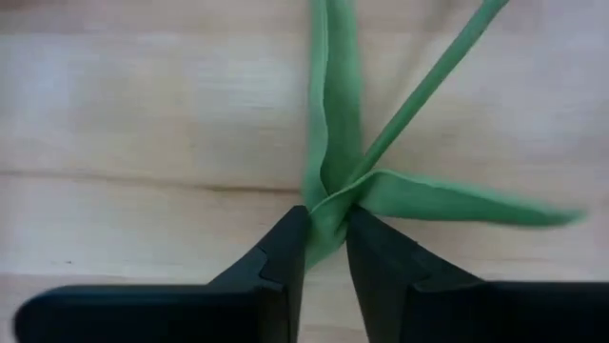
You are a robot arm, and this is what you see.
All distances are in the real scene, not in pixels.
Q: distance between pixel 95,230 and pixel 214,188? Roughly is fine. Tell me briefly. 0.05 m
Could you estimate how far pixel 117,305 is from the camera? Roughly is fine. Tell me briefly. Maybe 0.03 m.
Determine whether pixel 349,90 is positioned farther from the camera than pixel 69,205. No.
Figure out whether pixel 95,230 or pixel 505,154 is nearer the camera. Tell me briefly. Pretty sure it's pixel 505,154.
Report the depth value at pixel 214,188. Roughly is fine. Tell me briefly. Its depth is about 0.11 m.
Depth of pixel 452,134 from the viewer? Roughly is fine. Tell me briefly. 0.10 m.
